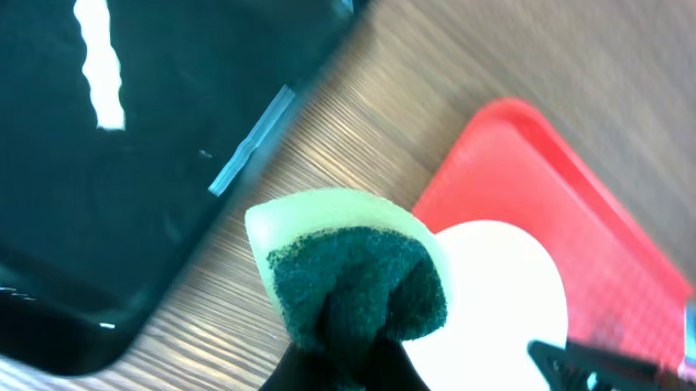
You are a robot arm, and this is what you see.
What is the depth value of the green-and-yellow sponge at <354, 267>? 7.4 cm
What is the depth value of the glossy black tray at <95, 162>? 19.3 cm
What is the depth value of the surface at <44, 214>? 18.7 cm
